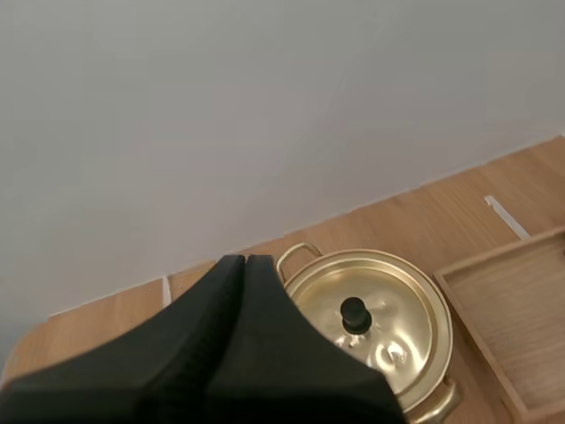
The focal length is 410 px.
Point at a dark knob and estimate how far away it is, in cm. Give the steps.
Location: (355, 315)
Opposite edges: (355, 297), (355, 333)
Size in pixels = 333 - 297 = 36 px
True size: about 3.3 cm
Distance from the camera = focal length * true size / size in pixels = 410 * 3.3 / 36 = 37.6 cm
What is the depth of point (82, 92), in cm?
38.2
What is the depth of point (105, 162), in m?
0.435
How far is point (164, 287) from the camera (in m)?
0.557
